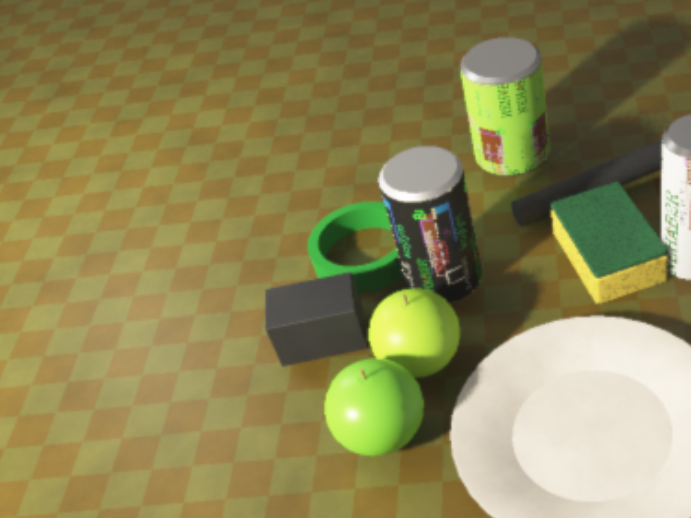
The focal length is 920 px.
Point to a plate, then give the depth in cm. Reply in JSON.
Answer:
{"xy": [594, 432], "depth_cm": 64.1}

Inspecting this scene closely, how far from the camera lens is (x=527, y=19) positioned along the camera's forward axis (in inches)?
42.51

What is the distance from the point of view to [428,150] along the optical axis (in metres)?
0.73

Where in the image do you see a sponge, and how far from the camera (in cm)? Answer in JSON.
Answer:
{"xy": [609, 242], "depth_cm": 73.2}

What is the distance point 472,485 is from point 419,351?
4.41 inches

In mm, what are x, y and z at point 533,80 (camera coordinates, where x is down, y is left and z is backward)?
(-160, -167, -813)

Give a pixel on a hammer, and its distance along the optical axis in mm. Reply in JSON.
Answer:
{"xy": [649, 159], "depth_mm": 818}

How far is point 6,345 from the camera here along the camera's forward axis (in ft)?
2.84

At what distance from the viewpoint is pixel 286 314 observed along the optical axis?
0.74 metres

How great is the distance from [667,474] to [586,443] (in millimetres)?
63

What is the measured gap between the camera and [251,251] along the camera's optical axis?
884 millimetres

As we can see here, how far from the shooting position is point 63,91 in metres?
1.18

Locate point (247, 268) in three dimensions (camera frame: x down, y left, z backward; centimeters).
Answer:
(0.9, 8.7, -86.8)

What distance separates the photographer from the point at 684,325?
69.6cm

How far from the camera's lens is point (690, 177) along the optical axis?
654 mm
